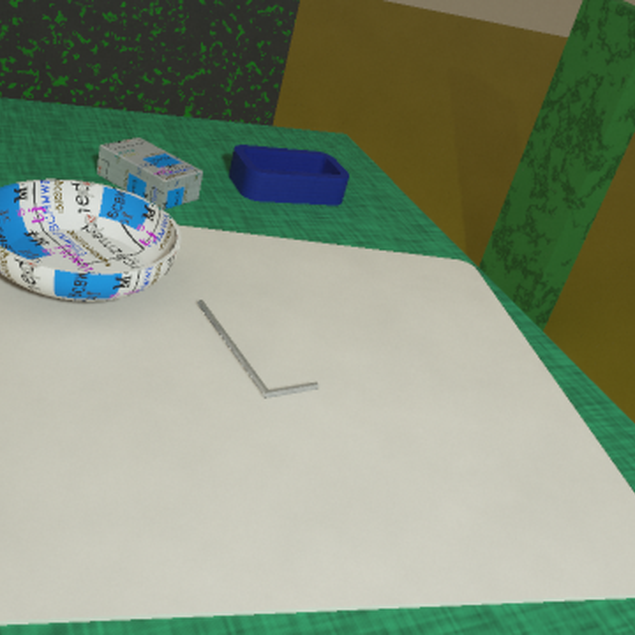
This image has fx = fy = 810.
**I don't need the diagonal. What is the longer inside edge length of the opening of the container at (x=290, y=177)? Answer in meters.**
0.066

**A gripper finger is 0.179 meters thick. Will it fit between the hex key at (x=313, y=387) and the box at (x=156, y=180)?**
no

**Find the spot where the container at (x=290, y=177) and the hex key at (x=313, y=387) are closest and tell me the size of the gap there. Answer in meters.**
0.150

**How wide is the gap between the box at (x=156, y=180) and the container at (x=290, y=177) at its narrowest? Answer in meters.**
0.036

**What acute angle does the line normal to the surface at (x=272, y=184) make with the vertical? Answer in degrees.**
89

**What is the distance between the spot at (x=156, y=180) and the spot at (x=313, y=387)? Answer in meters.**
0.193

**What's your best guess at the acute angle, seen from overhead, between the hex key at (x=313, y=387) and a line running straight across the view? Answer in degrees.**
60

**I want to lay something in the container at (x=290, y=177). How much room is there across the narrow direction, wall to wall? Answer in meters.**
0.034

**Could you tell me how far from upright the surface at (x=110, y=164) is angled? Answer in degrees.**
0

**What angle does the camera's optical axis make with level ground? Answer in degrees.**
31

